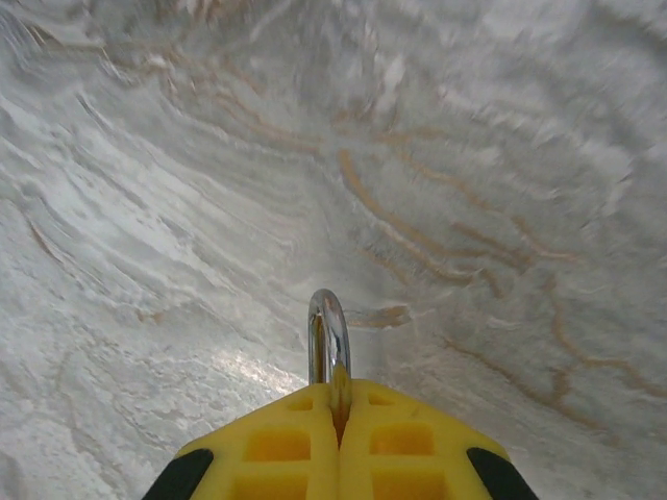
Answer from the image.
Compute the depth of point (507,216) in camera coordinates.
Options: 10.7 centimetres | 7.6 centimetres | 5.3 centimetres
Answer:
10.7 centimetres
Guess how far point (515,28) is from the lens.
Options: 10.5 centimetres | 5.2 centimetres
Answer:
10.5 centimetres
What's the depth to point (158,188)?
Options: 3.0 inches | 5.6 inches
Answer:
5.6 inches
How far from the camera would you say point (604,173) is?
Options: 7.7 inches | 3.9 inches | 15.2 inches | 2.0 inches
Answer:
3.9 inches
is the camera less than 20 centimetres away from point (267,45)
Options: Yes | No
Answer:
Yes
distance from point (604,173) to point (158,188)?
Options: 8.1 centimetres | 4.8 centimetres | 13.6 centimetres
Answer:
13.6 centimetres
